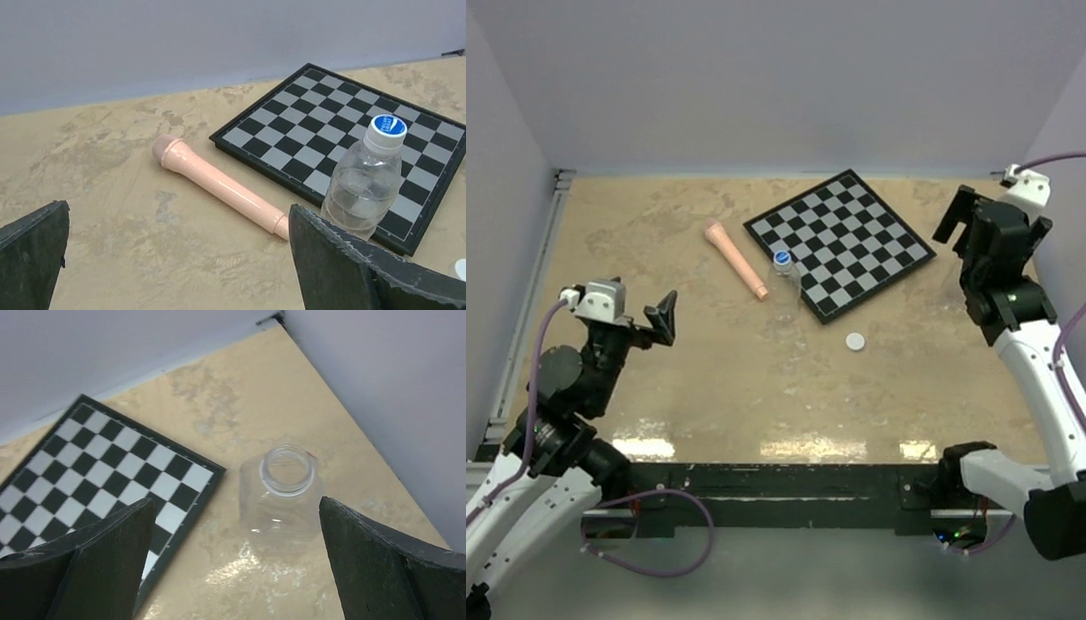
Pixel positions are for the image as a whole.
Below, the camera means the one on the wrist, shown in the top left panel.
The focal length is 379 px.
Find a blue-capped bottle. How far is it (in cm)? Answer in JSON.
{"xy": [362, 190], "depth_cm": 34.7}
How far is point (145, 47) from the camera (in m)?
0.68
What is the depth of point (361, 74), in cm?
77.6
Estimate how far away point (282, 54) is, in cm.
76.6
